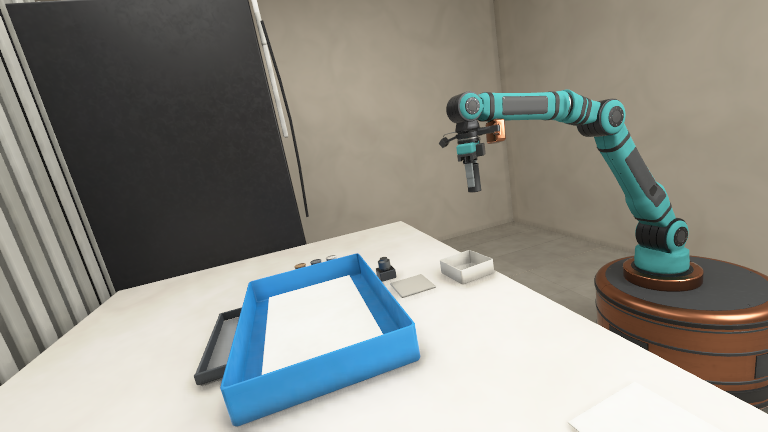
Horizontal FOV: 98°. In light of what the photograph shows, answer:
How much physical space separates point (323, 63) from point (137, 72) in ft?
5.820

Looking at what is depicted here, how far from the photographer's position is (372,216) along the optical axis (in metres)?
3.470

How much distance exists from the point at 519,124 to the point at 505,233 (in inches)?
45.93

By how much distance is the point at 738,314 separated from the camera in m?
1.115

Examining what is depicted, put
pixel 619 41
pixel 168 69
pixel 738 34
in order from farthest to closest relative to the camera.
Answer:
1. pixel 619 41
2. pixel 738 34
3. pixel 168 69

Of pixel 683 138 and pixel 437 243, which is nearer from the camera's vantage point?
pixel 437 243

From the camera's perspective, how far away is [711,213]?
2074mm

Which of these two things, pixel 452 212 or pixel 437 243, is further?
pixel 452 212

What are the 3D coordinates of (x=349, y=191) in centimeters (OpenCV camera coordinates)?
(-34.8, -24.7, 335.7)

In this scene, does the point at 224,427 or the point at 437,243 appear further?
the point at 437,243

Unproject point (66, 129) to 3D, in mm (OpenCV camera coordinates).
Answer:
(-1482, -404, 1553)

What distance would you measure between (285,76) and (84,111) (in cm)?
172.5

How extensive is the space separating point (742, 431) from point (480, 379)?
36.6 cm

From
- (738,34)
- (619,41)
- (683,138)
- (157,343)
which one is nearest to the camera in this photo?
(157,343)

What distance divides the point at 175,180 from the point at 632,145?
2030 millimetres

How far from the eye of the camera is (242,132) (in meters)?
1.769

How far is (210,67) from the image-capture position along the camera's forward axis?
1679 millimetres

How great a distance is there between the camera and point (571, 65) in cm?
276.9

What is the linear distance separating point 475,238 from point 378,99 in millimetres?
1781

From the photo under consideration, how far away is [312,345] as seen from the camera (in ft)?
2.603

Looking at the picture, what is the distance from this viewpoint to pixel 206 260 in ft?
5.975

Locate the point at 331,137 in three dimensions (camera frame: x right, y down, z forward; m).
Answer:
(-0.508, -0.759, 3.220)

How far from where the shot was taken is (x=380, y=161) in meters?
3.399
